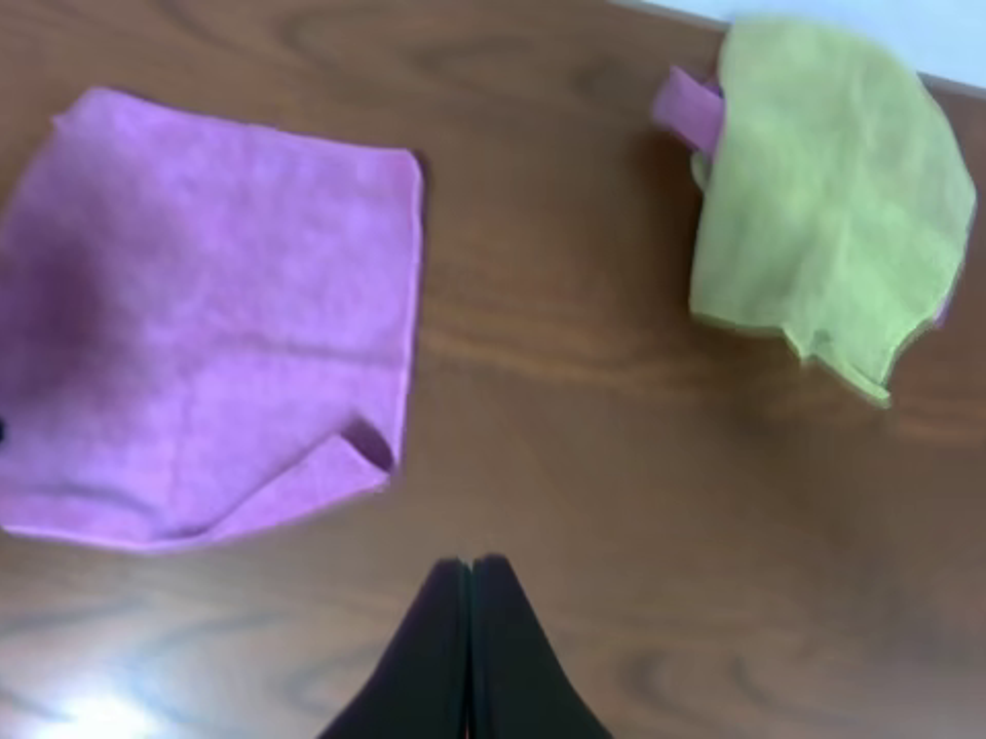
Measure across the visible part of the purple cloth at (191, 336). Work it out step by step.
Actual size ~ 30.5 cm
Edges: (160, 548), (223, 121)
Apparent size = sqrt((223 - 160)**2 + (548 - 121)**2) = 432 px
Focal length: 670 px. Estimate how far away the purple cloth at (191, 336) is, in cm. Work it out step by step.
Depth = focal length * actual size / apparent size = 670 * 30.5 / 432 = 47.3 cm
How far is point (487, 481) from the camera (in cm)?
47.0
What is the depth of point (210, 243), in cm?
47.0
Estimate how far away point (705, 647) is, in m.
0.471
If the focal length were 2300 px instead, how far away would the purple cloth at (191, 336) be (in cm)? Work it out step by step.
Depth = focal length * actual size / apparent size = 2300 * 30.5 / 432 = 162.4 cm
